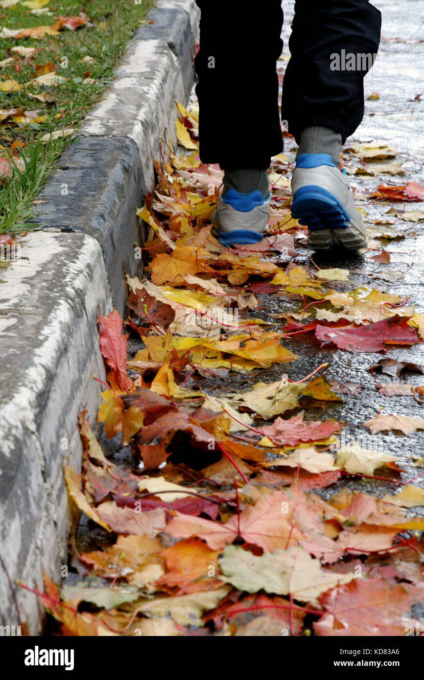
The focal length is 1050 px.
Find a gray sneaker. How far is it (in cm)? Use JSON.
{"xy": [326, 205], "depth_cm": 165.0}
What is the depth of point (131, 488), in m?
1.214
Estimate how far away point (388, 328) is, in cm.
150.6
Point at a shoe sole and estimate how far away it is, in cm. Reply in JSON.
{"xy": [326, 219], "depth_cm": 168.5}
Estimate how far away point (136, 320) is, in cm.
154.0
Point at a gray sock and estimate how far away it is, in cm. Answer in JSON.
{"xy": [320, 142], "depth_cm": 171.7}
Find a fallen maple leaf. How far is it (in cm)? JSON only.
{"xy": [249, 523], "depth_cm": 115.6}
